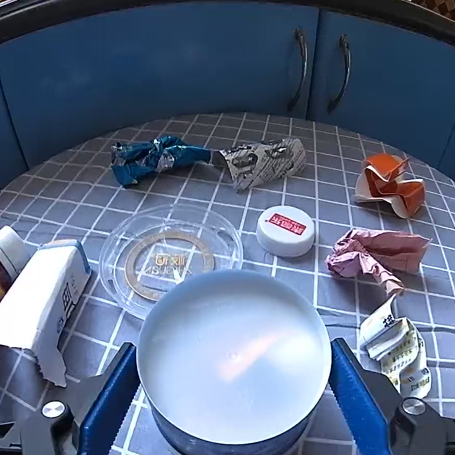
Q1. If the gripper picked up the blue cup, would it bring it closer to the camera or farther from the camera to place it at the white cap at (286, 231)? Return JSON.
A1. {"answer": "farther"}

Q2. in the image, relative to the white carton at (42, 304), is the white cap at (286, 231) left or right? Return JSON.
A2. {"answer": "right"}

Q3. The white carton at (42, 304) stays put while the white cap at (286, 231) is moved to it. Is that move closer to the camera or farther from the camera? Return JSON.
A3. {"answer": "closer"}

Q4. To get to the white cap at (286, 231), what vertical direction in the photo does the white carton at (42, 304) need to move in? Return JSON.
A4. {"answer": "up"}

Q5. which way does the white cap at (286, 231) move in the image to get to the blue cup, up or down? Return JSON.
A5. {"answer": "down"}

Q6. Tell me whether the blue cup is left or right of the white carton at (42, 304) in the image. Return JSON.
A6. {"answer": "right"}

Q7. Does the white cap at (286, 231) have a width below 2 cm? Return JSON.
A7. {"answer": false}

